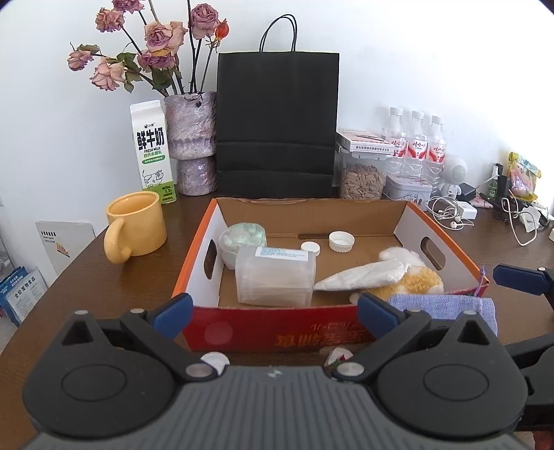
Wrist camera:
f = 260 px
- The surface at (x=180, y=352) closer than 9.6 centimetres to the lens?
- Yes.
- I want to know how far the surface at (x=433, y=51) is from the camera. Round it. Spell it out.
- Forty-six centimetres.
- Looking at this photo, is the surface at (x=404, y=301) or the surface at (x=70, y=115) farther from where the picture was taken?
- The surface at (x=70, y=115).
